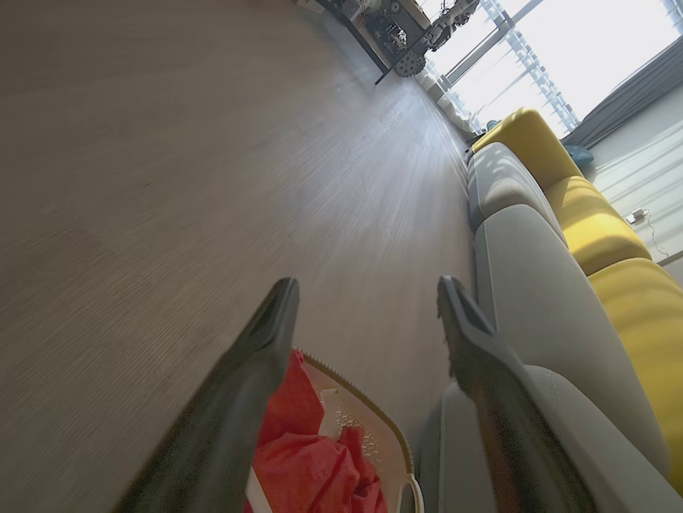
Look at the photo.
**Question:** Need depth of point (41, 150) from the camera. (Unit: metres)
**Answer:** 0.57 metres.

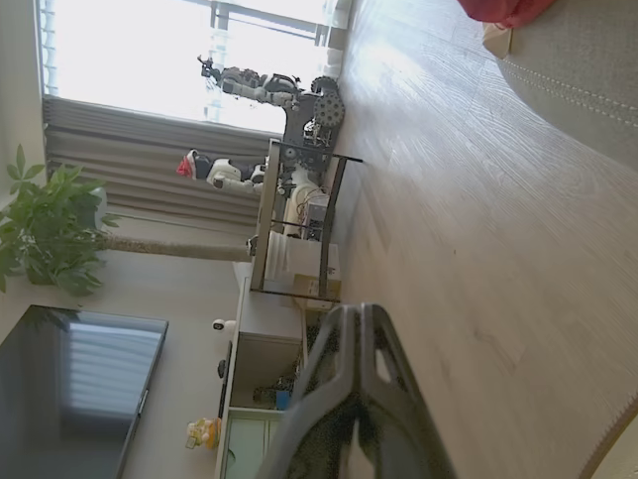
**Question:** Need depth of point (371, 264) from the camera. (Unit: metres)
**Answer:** 2.05 metres.

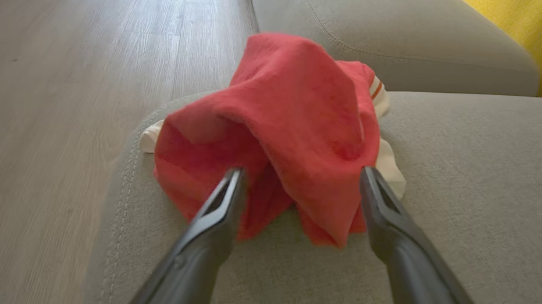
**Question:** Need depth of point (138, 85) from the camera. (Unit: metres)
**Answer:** 0.86 metres.

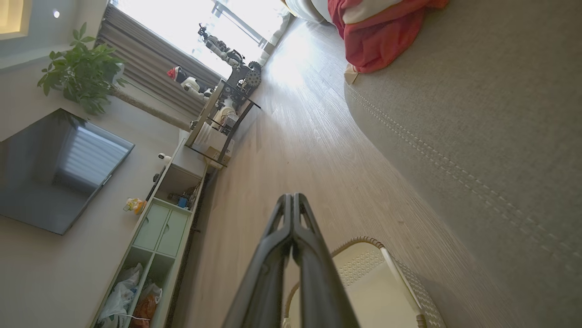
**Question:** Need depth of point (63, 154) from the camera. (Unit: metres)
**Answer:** 2.00 metres.

